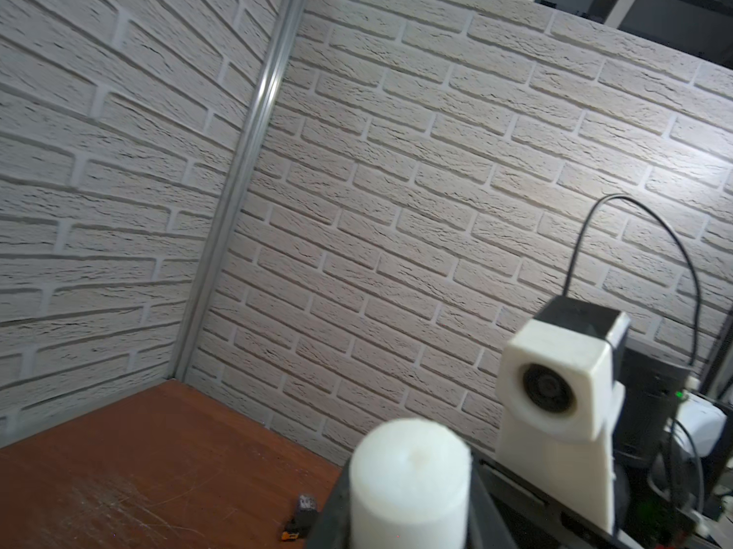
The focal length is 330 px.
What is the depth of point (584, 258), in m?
0.637
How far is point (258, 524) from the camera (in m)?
0.502
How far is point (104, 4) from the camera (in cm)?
41.5
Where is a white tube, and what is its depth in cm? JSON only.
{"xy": [412, 461], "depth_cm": 6.9}
